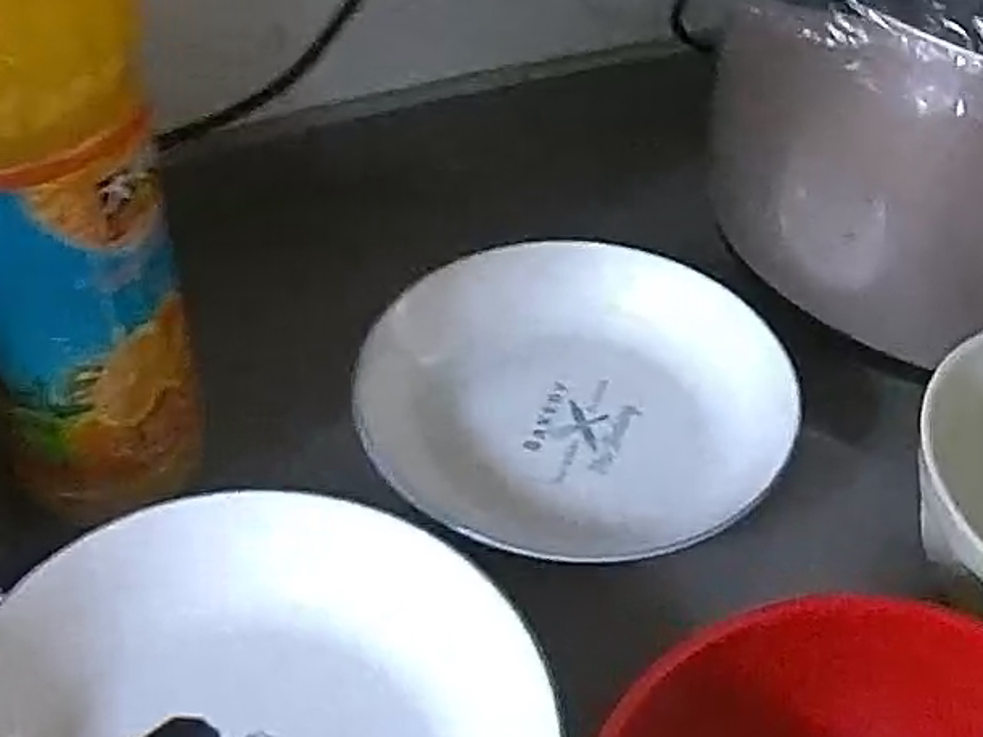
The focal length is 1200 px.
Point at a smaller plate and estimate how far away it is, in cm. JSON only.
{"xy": [557, 399], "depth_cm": 51.5}
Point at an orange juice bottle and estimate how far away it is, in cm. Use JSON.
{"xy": [2, 0], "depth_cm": 29.4}
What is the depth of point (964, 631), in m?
0.357
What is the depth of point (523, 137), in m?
0.628
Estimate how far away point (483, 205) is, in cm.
60.6
